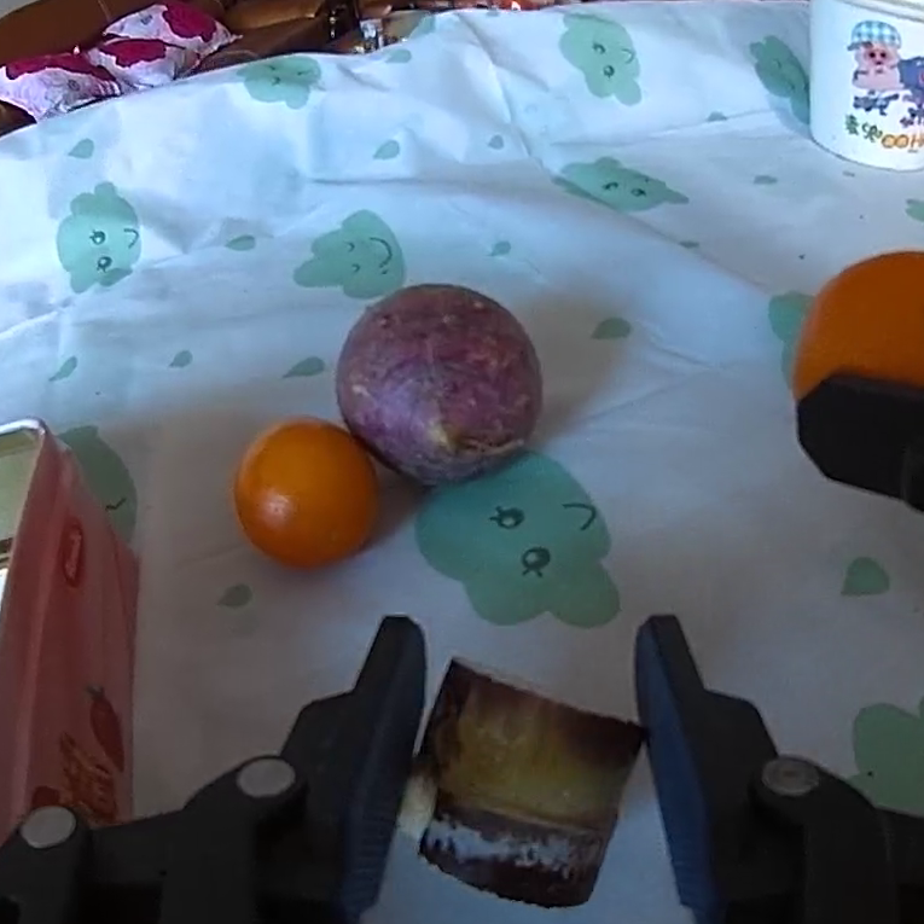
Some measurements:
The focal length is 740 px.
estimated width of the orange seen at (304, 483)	33 millimetres
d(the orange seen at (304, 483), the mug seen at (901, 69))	342 millimetres
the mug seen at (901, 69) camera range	302 millimetres
